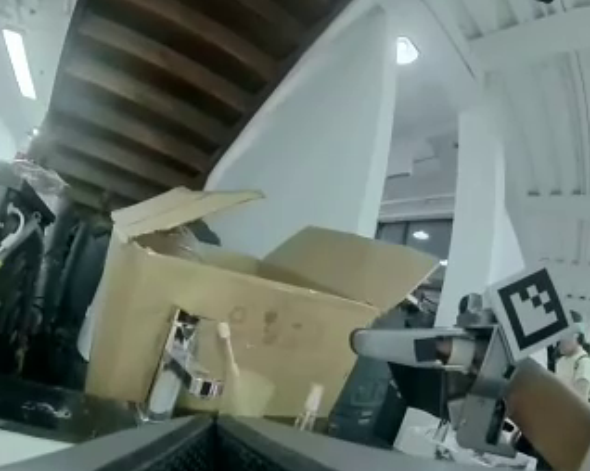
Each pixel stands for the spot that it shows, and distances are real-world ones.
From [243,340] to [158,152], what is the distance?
176.2cm

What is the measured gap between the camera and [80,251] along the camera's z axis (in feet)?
5.136

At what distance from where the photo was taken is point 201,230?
4.148 feet

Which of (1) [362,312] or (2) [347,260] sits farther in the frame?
(2) [347,260]

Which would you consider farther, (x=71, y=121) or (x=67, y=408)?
(x=71, y=121)

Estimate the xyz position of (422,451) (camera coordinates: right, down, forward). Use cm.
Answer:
(46.9, 68.1, 77.4)

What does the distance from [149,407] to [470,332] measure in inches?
14.86

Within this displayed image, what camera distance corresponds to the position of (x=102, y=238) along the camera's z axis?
1.661 m

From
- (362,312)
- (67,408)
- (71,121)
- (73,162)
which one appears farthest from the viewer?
(73,162)

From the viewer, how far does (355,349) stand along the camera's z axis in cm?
26.7

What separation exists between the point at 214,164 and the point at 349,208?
1290mm

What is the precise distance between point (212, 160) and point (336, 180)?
1163 millimetres

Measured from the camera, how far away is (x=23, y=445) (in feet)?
0.461

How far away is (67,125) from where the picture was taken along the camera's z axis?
58.30 inches

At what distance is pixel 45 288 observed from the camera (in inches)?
40.83

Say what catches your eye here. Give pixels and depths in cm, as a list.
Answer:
- cup (245, 386): 36.7 cm

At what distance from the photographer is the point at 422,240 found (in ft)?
19.153

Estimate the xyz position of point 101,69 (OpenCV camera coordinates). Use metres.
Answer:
(-1.063, -1.055, 1.323)
